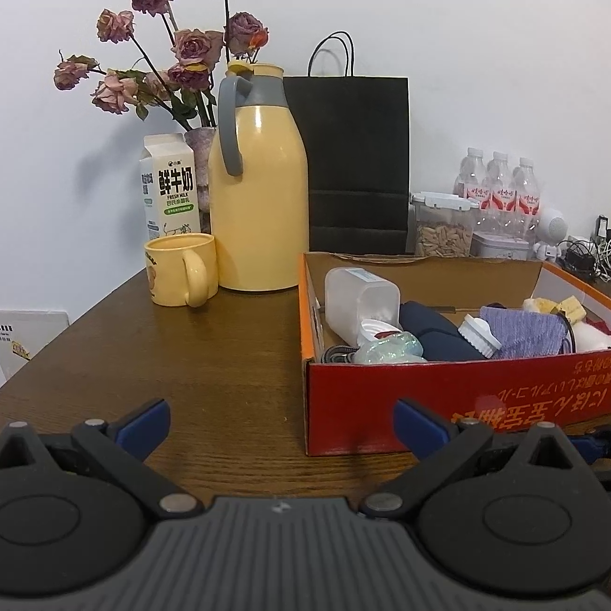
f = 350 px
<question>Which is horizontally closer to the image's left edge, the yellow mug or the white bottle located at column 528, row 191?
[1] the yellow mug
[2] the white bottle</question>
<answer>[1] the yellow mug</answer>
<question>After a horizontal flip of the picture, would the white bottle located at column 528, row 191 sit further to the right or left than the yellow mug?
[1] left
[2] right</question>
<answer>[1] left</answer>
